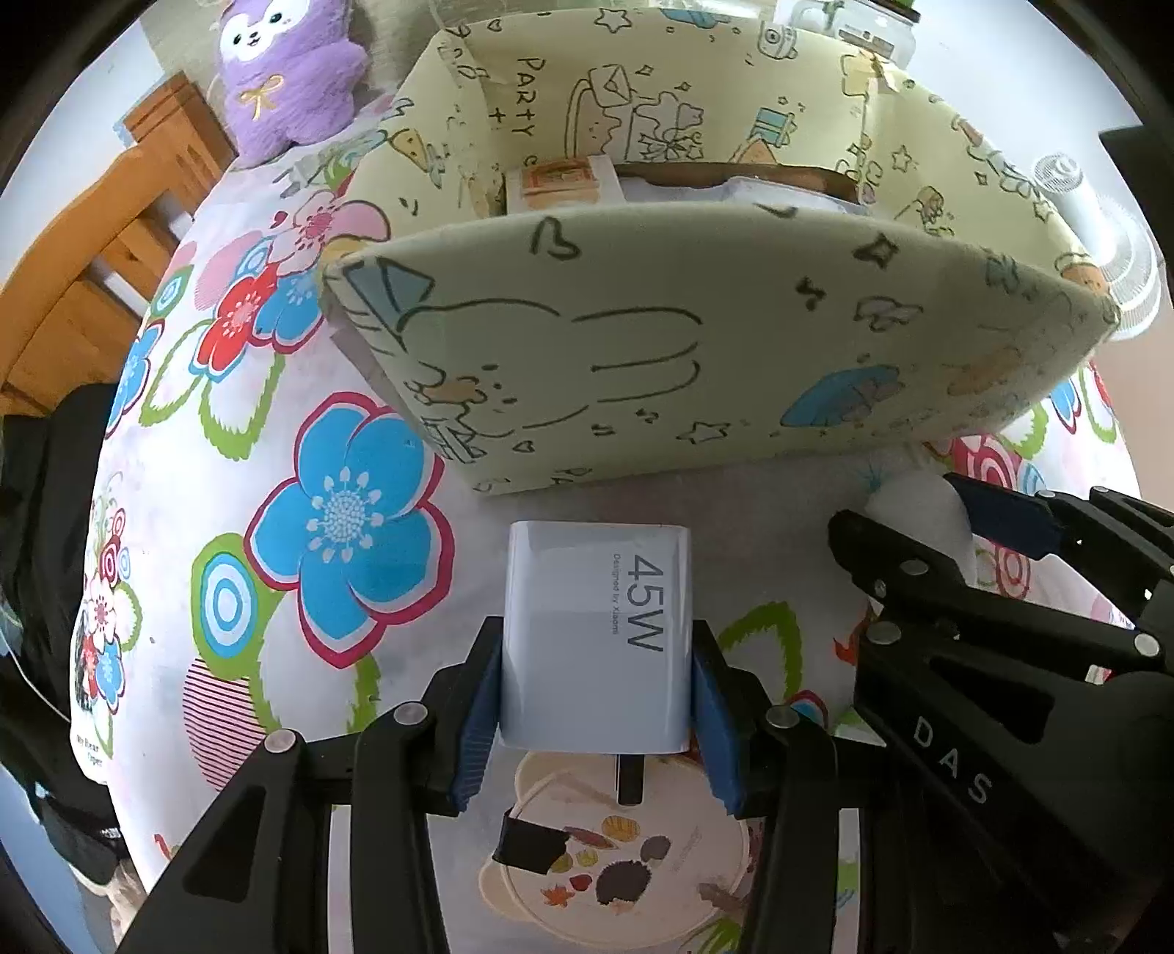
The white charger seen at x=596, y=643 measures 0.043 metres across.
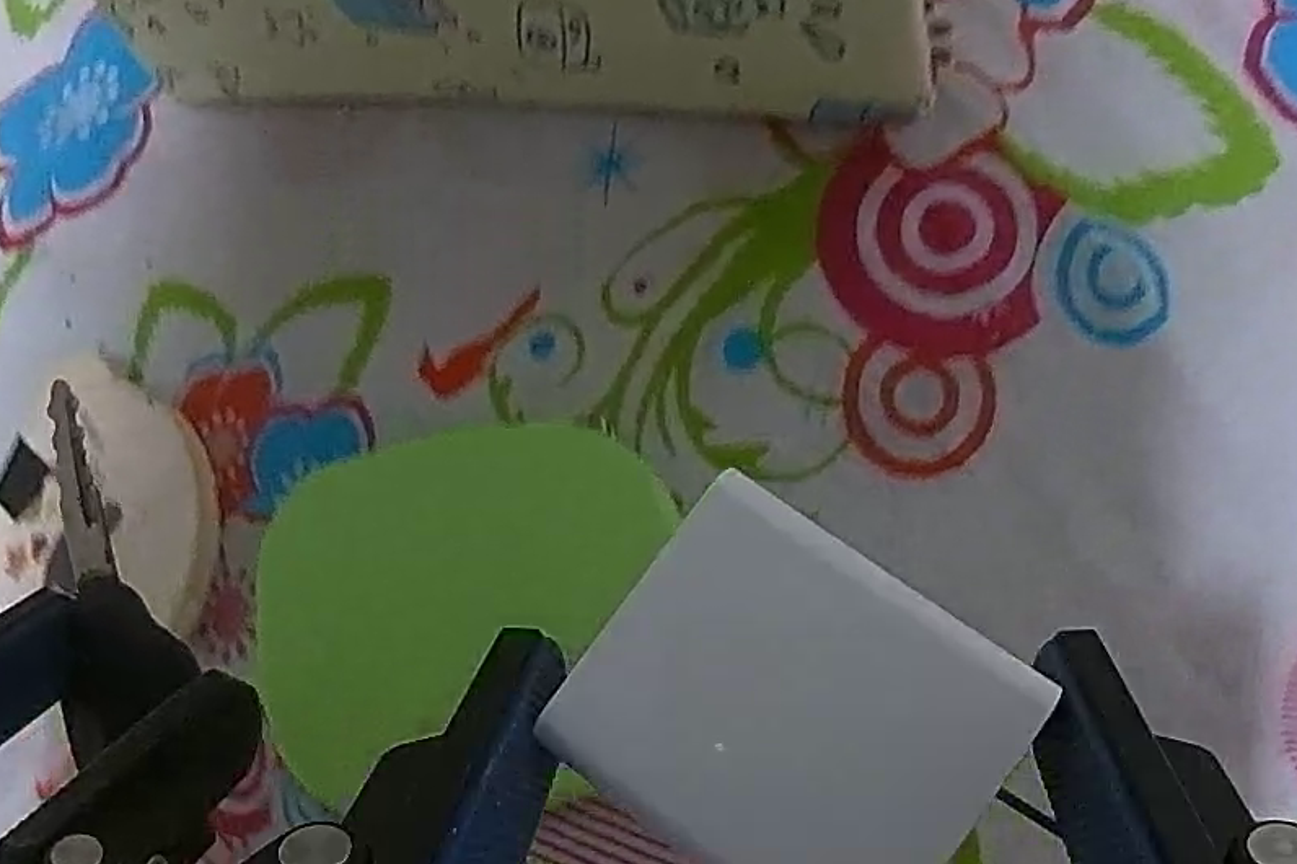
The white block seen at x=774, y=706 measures 0.043 metres across.
